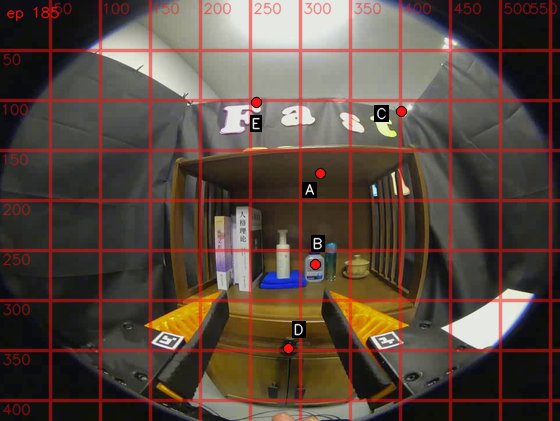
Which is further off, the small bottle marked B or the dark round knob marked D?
small bottle

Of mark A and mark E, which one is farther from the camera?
mark E

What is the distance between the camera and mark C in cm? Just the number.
136.6

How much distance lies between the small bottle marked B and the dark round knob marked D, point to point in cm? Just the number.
31.4

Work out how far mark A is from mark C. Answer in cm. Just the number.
170.8

